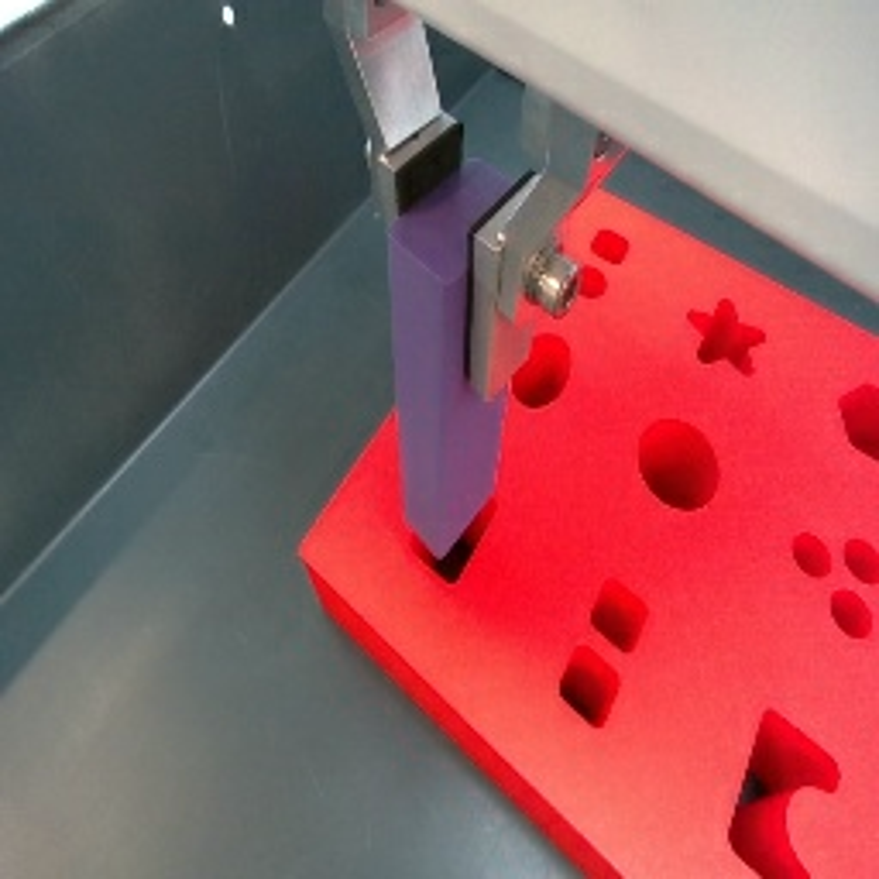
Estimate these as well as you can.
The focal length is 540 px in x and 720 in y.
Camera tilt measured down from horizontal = 57°
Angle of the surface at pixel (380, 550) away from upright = 90°
